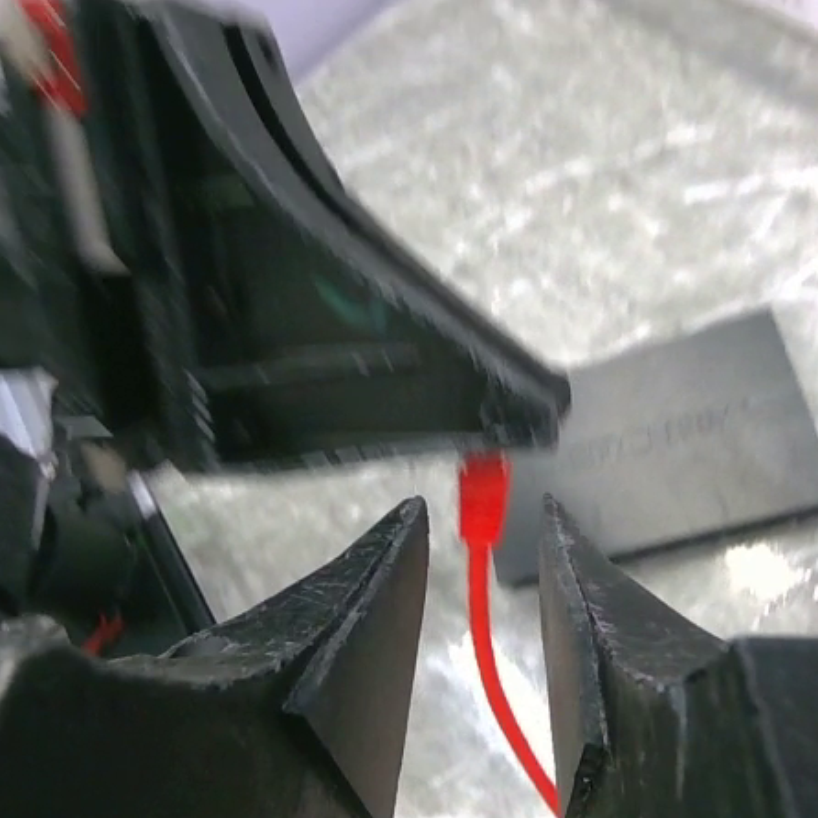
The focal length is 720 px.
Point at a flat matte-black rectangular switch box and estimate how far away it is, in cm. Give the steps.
Location: (694, 442)
Opposite edges: (617, 356), (672, 547)
Size in pixels = √((672 − 617)² + (547 − 356)²) = 199 px
True size ≈ 9.9 cm
Distance from the camera = focal length × true size ÷ size in pixels = 720 × 9.9 ÷ 199 = 35.8 cm
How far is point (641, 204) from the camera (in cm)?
42.3
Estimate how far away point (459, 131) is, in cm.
49.2
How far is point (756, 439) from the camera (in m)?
0.327
